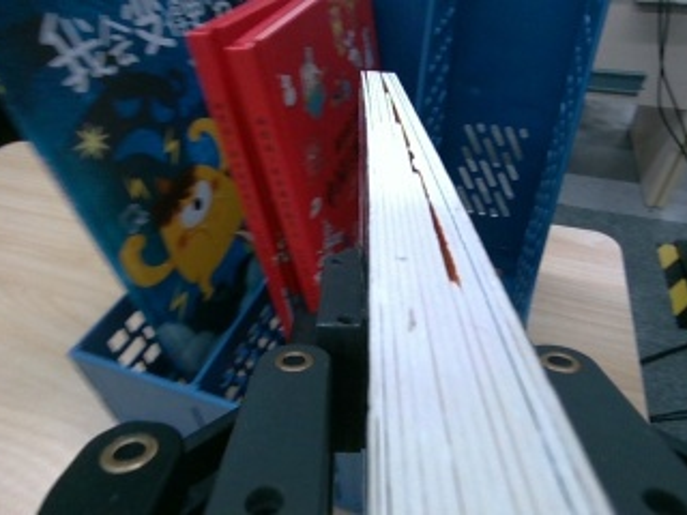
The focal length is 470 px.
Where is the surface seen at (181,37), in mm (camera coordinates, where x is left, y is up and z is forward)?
(98, 133, 283)

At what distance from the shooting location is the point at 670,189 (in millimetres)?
1428

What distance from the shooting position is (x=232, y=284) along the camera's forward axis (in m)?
0.354

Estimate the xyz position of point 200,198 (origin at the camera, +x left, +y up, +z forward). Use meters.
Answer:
(0.095, 0.039, 0.314)

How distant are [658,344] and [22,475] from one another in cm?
123.8

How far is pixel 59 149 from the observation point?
225 millimetres

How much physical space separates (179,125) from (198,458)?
0.258 m

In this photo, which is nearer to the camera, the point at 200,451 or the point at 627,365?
the point at 200,451

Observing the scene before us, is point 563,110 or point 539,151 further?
point 539,151

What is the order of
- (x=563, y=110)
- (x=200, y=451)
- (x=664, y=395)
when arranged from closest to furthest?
(x=200, y=451)
(x=563, y=110)
(x=664, y=395)

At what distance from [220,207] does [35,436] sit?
20.8cm

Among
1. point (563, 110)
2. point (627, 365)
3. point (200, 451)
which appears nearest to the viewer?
point (200, 451)

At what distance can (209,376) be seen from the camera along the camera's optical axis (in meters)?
0.263

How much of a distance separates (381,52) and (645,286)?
1.195 m

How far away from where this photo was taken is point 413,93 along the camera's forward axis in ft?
1.179

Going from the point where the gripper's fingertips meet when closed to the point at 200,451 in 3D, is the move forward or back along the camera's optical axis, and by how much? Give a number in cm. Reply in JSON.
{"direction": "back", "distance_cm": 4.1}

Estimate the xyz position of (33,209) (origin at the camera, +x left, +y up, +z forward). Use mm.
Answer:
(357, 56, 544)

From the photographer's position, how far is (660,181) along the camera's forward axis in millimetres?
1423

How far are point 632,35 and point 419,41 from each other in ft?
3.879

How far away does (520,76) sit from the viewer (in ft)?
1.071

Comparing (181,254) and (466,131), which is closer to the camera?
(181,254)

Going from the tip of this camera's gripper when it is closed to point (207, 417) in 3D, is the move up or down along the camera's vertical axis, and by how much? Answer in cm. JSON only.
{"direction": "down", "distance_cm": 8.2}

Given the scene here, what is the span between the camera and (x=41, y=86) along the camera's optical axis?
215 millimetres

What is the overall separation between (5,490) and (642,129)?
1.915 m

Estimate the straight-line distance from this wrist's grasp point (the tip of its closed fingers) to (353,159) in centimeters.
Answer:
18.9

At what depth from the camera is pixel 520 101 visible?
33.8 centimetres

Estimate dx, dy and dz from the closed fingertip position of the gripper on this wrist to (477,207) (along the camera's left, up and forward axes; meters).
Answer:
(-0.107, 0.051, 0.297)
